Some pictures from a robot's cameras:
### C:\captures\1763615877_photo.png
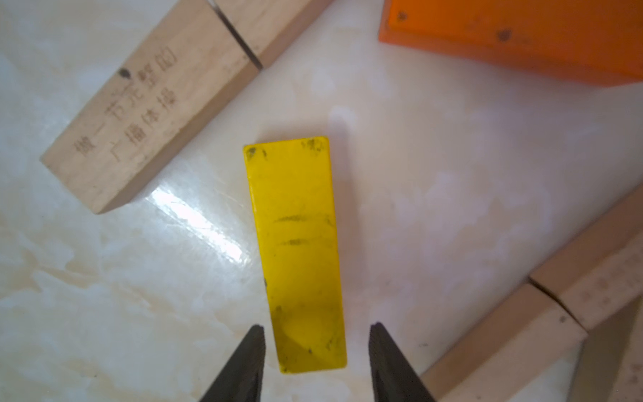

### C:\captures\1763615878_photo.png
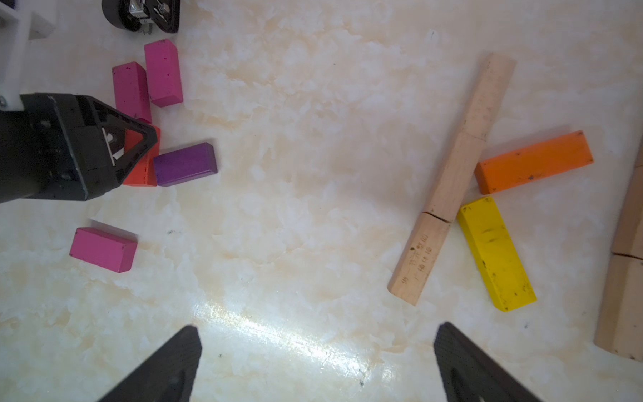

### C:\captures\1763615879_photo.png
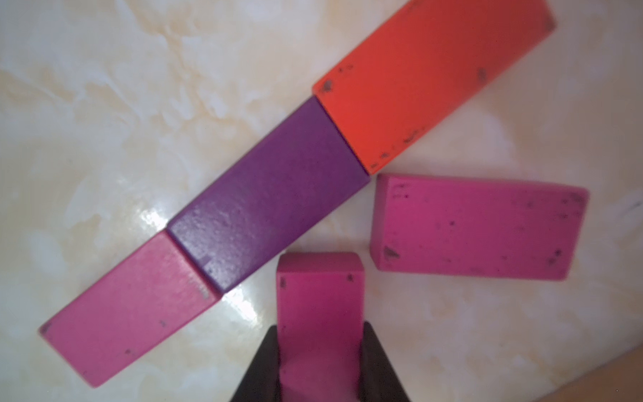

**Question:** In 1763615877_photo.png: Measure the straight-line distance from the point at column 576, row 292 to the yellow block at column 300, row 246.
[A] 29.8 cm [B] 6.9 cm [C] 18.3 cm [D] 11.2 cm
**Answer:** [D] 11.2 cm

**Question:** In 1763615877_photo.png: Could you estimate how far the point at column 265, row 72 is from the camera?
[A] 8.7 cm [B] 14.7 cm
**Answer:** [A] 8.7 cm

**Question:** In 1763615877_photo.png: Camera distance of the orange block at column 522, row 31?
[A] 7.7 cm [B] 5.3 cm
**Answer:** [A] 7.7 cm

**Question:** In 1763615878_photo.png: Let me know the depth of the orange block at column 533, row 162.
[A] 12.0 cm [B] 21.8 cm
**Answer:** [B] 21.8 cm

